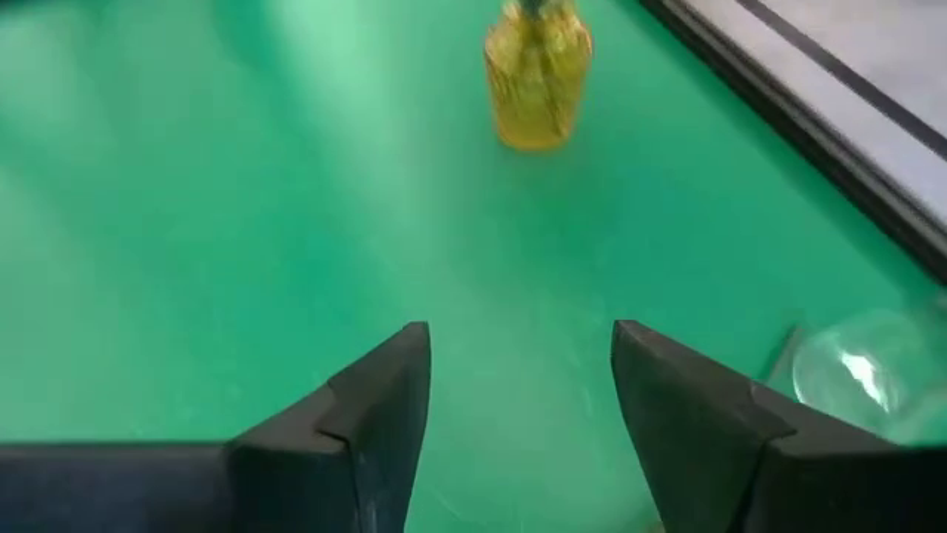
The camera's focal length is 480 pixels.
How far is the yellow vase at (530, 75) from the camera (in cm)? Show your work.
Actual size ~ 6.7 cm
Edges: (486, 75), (585, 75)
Size in the image = 585 - 486 = 99 px
Depth = focal length * actual size / size in the image = 480 * 6.7 / 99 = 32.5 cm
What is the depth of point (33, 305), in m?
0.335
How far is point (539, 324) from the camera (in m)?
0.299
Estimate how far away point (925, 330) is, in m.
0.280
